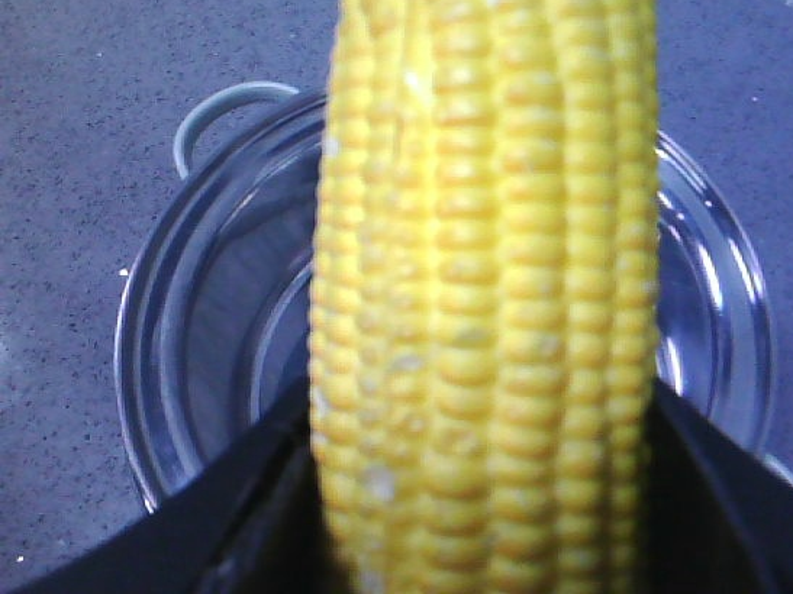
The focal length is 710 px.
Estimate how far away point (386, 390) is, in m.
0.081
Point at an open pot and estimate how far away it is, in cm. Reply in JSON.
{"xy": [189, 319], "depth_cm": 27.3}
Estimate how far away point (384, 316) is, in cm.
8.2
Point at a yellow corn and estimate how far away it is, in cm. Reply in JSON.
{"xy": [486, 232], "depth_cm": 8.1}
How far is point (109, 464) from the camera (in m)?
0.364
